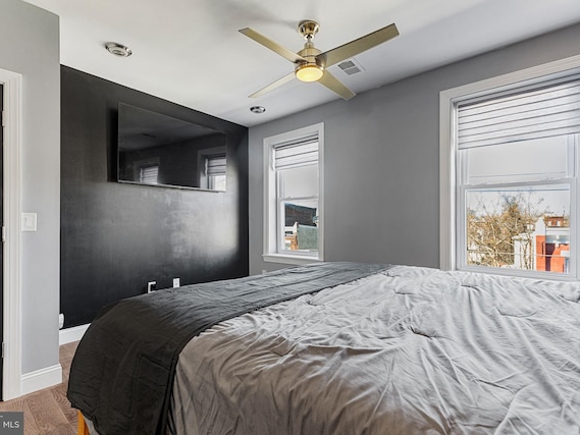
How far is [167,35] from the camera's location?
2409 mm

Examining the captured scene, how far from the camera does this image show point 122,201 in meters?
3.24

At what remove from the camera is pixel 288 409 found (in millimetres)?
716

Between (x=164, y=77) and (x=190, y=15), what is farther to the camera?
(x=164, y=77)

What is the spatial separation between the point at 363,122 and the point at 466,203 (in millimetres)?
1341

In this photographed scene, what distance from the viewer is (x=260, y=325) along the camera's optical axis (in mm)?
1057

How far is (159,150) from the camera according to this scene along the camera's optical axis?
3.47m

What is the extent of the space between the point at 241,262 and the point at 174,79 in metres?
2.59

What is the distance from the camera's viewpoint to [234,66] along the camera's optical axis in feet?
9.62

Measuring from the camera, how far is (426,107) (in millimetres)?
3011

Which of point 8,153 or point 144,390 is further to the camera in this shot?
point 8,153

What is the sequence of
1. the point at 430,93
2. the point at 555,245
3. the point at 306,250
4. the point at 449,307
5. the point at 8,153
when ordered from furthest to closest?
1. the point at 306,250
2. the point at 430,93
3. the point at 555,245
4. the point at 8,153
5. the point at 449,307

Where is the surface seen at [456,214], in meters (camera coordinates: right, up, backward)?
(1.53, 0.03, -2.92)

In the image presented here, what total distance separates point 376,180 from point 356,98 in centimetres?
98

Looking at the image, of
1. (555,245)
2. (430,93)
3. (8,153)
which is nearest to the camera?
(8,153)

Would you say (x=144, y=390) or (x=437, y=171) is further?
(x=437, y=171)

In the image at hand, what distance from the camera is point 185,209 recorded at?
3.86 meters

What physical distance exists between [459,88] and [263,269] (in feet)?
10.4

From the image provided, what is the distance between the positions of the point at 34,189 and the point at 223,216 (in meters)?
2.44

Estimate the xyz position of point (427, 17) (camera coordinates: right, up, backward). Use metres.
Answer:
(0.98, 1.42, -2.25)

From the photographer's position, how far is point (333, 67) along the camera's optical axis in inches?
116

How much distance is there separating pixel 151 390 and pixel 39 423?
4.40 ft

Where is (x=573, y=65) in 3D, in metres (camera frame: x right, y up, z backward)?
(2.06, 1.10, -2.33)
